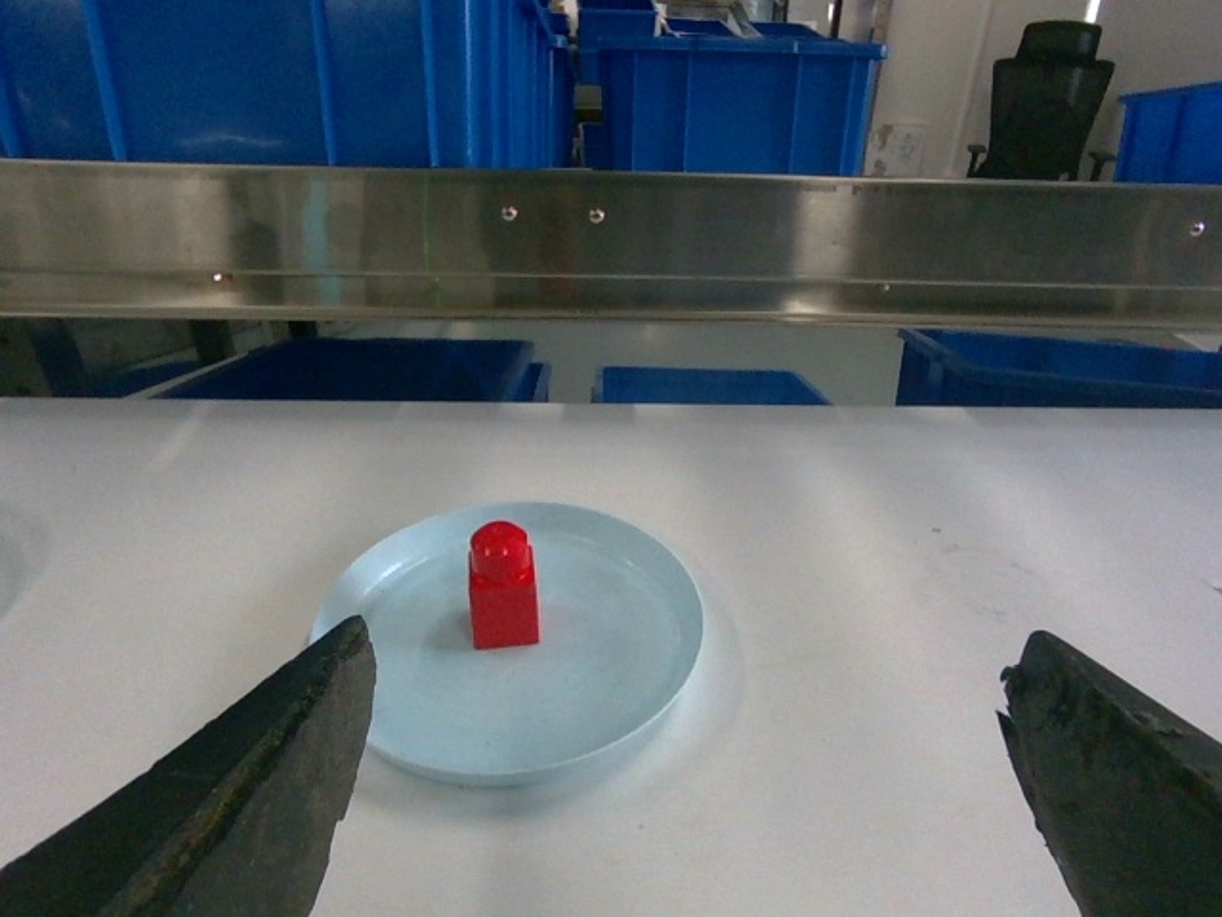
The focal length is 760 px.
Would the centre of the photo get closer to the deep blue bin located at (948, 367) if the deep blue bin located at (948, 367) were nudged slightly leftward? yes
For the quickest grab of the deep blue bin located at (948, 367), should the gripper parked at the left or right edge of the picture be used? right
